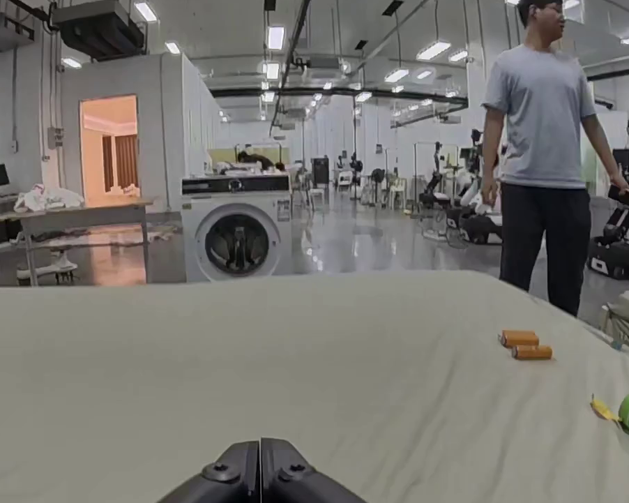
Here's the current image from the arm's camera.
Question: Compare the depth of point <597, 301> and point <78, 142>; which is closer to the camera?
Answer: point <597, 301>

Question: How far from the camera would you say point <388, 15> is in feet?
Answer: roughly 26.4 feet

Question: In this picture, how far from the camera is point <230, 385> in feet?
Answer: roughly 1.8 feet

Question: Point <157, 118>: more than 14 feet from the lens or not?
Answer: yes

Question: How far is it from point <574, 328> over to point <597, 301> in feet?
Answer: roughly 8.4 feet

